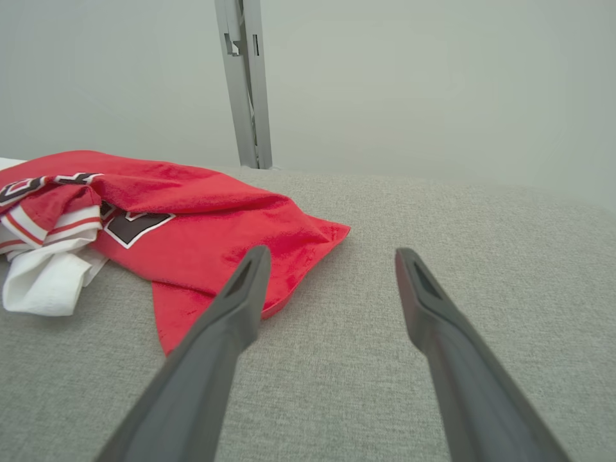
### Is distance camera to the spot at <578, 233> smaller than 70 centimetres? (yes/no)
Yes.

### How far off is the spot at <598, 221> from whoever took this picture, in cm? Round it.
Approx. 33 centimetres.

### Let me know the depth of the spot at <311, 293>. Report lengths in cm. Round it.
Approx. 23 centimetres.

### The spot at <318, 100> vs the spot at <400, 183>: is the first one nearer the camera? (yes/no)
No.

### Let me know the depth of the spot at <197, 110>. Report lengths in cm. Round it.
Approx. 68 centimetres.

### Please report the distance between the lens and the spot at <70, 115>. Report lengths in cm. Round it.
Approx. 72 centimetres.

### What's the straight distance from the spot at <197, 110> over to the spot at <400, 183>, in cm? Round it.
Approx. 50 centimetres.

